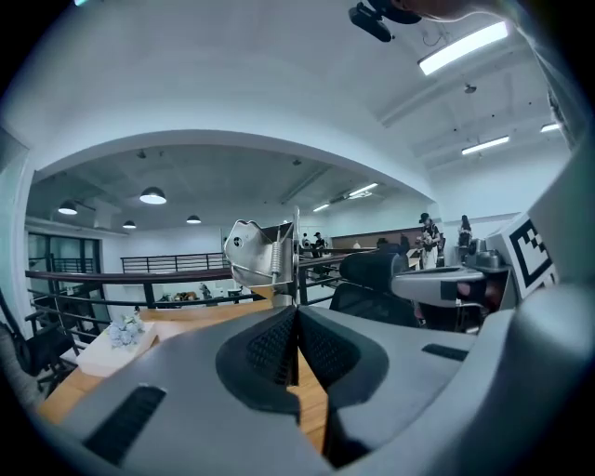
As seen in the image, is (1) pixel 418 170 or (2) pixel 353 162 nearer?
(2) pixel 353 162

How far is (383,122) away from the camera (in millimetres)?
2055

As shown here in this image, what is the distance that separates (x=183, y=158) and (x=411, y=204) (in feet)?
22.882

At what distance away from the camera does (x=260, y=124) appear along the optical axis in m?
1.093

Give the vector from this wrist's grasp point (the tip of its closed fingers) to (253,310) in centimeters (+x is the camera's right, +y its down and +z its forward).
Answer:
(-26.8, 38.8, 67.0)

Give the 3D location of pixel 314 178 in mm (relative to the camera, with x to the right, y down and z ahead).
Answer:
(616, -1995, 4464)

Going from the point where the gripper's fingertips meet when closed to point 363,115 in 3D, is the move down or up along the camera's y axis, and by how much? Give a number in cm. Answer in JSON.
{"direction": "up", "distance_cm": 222.5}

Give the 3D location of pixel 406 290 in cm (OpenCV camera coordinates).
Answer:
(12.0, 5.8, 12.5)

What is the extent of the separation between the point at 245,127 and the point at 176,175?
3813mm

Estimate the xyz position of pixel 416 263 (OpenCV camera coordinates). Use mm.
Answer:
(1975, 429, 1888)

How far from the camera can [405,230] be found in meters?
4.230

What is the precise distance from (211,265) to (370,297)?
6987mm

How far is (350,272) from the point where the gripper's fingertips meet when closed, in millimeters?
641

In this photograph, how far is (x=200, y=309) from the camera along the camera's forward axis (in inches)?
29.13

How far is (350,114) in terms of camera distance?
1731mm

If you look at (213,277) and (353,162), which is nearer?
(213,277)

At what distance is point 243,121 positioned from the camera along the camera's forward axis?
1.021m

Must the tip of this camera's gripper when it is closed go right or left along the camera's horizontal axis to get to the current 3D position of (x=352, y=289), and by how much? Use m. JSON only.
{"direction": "right", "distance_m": 0.305}

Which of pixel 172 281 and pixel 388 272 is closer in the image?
pixel 388 272

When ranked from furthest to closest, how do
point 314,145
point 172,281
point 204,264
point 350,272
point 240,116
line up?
1. point 204,264
2. point 314,145
3. point 240,116
4. point 172,281
5. point 350,272

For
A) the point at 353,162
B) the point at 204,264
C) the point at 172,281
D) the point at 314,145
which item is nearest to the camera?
the point at 172,281

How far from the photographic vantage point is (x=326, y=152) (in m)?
1.406

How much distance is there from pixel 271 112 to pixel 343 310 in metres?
1.826

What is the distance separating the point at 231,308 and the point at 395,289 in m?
0.917

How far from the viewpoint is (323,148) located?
53.99 inches

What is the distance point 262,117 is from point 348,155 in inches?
42.03

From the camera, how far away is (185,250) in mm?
5409
